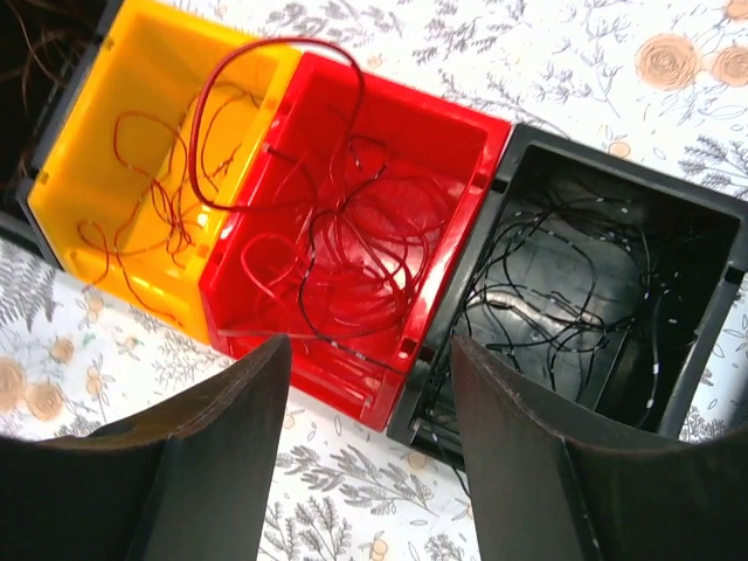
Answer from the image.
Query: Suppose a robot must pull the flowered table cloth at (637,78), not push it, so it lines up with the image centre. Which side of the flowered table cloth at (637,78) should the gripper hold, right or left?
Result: left
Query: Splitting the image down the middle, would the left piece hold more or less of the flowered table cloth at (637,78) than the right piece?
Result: less
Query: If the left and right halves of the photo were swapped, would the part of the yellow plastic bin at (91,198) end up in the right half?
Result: yes
